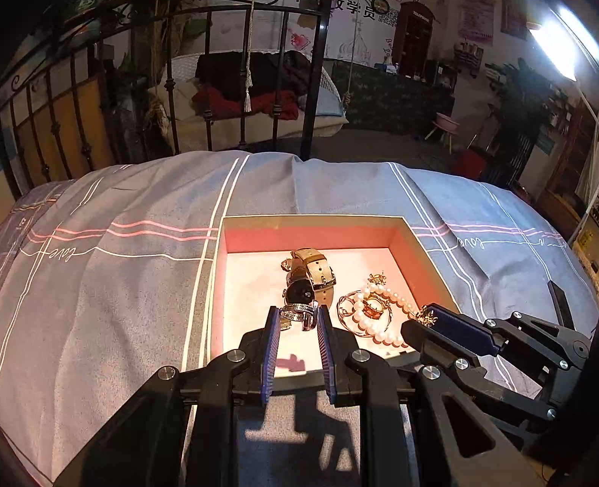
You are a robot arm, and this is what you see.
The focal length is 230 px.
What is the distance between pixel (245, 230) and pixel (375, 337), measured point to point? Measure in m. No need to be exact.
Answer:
I'd say 0.16 metres.
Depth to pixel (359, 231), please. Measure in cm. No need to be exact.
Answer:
About 25 centimetres.
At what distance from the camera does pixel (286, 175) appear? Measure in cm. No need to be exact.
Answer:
About 35 centimetres from the camera.
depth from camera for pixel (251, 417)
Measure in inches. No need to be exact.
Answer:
I'd estimate 5 inches.
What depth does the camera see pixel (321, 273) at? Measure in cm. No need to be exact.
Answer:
Roughly 17 centimetres from the viewpoint.
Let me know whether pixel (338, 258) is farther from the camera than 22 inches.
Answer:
no
